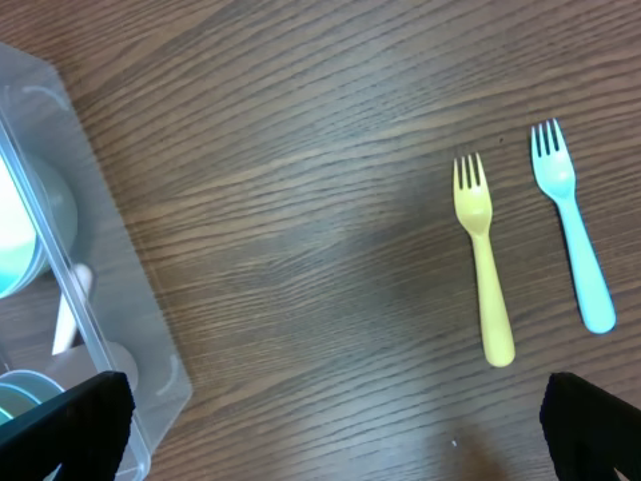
If someone blew on the yellow fork at column 472, row 195 from the side facing the middle of the photo, which way would it drift in the image, right or left?
A: right
B: left
=> A
Scanning the image from left to right, would you reach the pale blue fork at column 552, row 159 before or after the gripper?
A: before
B: after
=> B
Which half of the picture (right or left) would you mask so that the pale blue fork at column 552, row 159 disappears?
A: left
B: right
=> B
